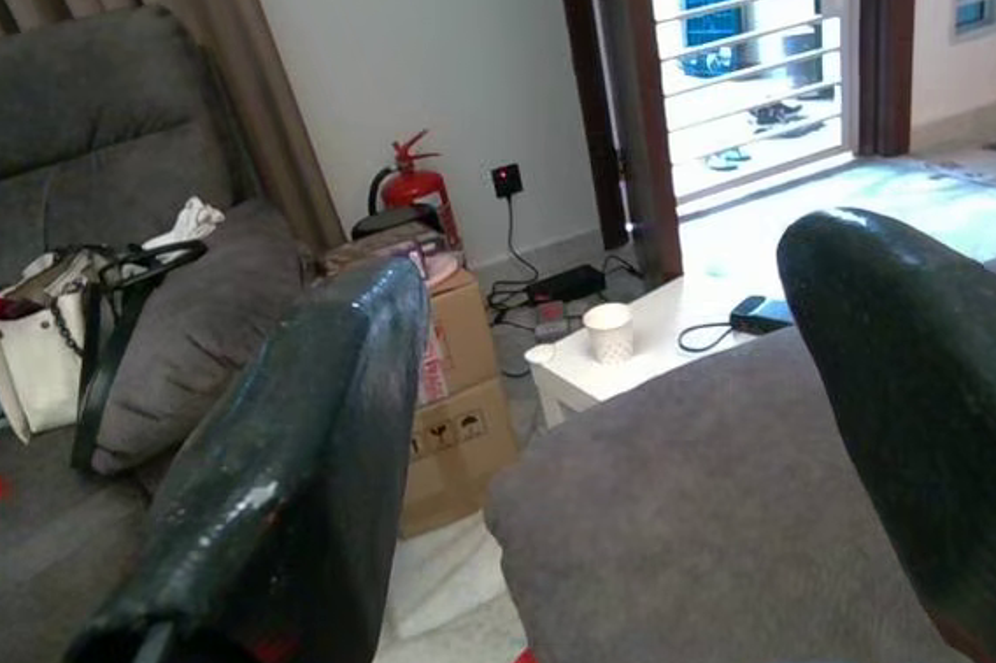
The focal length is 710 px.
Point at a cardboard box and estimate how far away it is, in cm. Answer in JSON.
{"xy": [458, 362], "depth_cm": 112.4}
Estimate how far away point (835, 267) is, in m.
0.088
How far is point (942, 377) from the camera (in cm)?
6.6
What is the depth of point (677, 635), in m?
0.353
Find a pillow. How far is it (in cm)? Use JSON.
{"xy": [206, 321], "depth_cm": 80.0}
